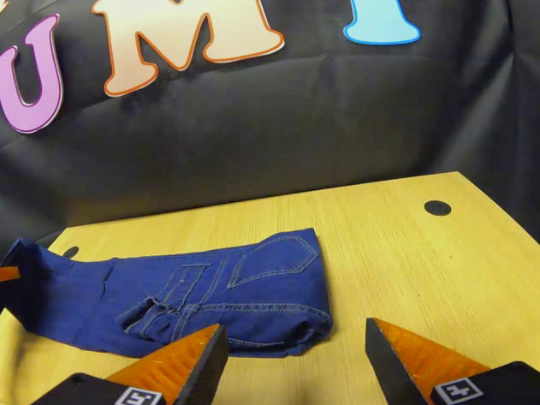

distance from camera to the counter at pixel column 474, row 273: 0.320 metres
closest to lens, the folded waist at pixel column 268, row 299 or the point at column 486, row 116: the folded waist at pixel column 268, row 299
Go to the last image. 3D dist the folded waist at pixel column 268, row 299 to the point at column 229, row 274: 0.128 metres
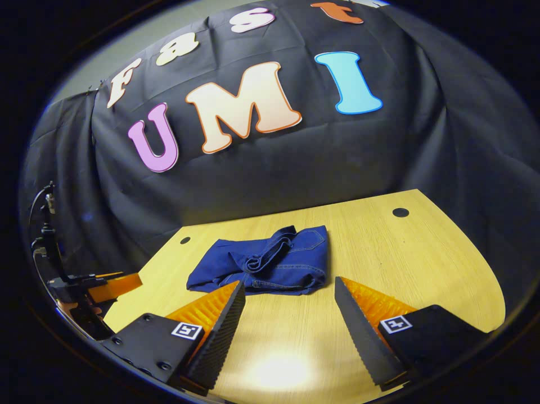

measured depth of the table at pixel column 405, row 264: 0.302 metres
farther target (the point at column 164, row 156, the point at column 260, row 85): the point at column 164, row 156
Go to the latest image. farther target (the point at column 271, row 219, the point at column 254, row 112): the point at column 271, row 219
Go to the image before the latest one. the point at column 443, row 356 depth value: 0.086 metres
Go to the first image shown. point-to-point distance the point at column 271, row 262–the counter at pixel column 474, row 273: 0.317 metres
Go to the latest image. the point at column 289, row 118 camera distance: 0.531 metres
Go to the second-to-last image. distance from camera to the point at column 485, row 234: 0.390 metres
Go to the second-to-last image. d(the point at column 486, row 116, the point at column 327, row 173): 0.489 metres
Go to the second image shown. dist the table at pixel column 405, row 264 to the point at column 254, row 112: 0.665 metres
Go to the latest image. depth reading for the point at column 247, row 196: 0.694 metres
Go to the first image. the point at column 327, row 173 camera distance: 0.585 metres
